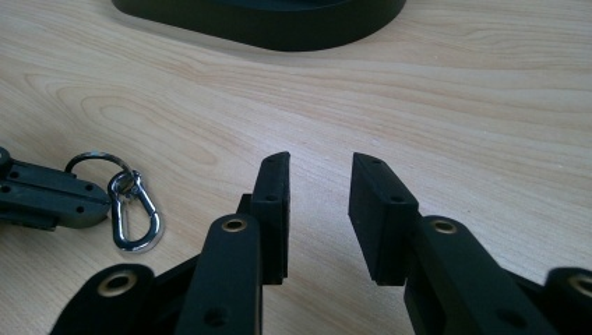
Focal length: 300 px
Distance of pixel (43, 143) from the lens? It's roughly 19.4 cm from the lens.
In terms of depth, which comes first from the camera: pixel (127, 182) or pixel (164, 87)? It looks like pixel (127, 182) is nearer.
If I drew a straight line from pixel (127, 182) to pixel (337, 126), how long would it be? Around 11.7 cm, point to point.
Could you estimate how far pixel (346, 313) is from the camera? Roughly 11.7 cm from the viewpoint.
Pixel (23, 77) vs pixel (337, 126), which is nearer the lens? It looks like pixel (337, 126) is nearer.
